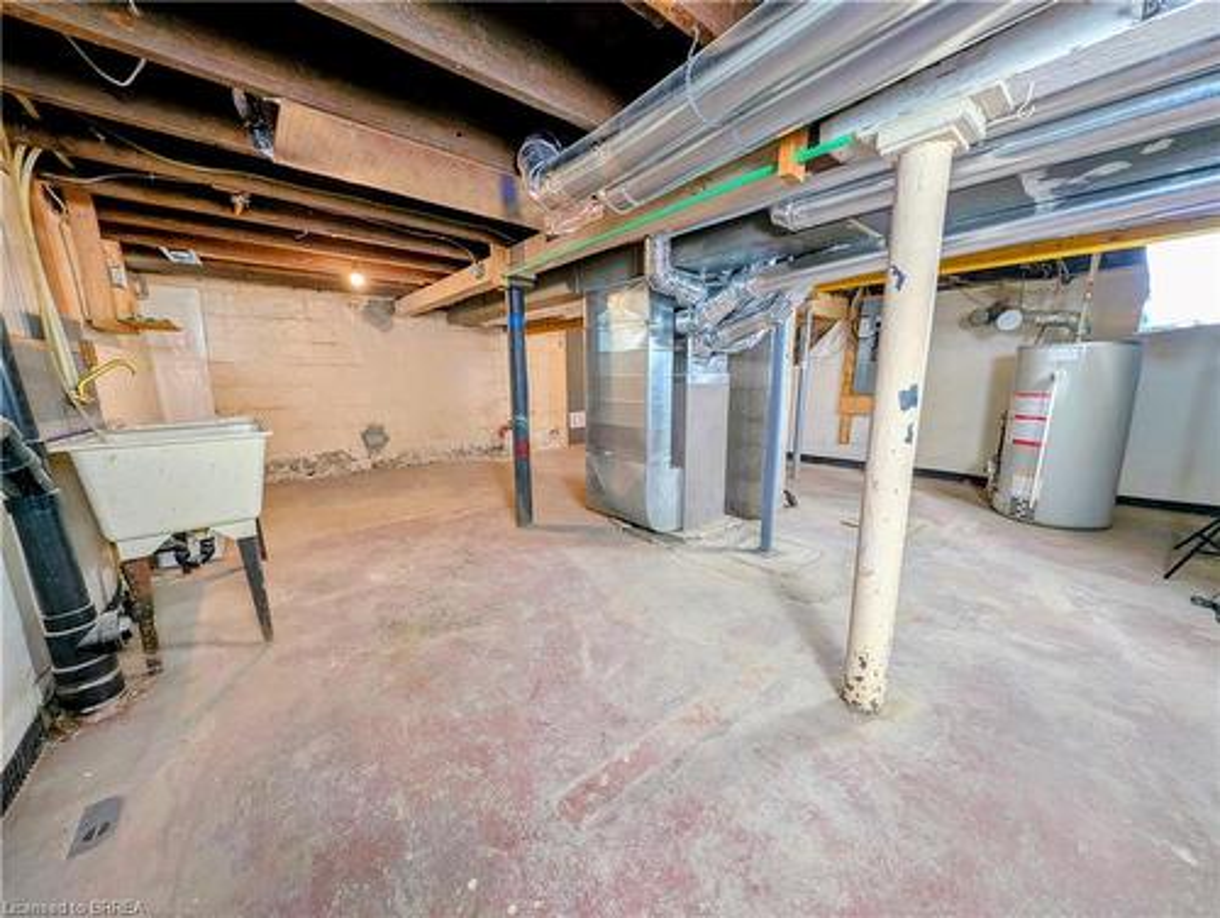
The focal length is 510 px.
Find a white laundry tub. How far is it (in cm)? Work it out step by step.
Location: (172, 479)
Edges: (84, 484), (262, 474)
Size in the image = sqrt((262 - 84)^2 + (484 - 474)^2) = 178 px
True size: about 57.0 cm
Depth = focal length * true size / size in the image = 510 * 57.0 / 178 = 163.3 cm
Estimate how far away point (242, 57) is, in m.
1.49
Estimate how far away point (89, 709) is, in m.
1.55
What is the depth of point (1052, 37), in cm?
115.4
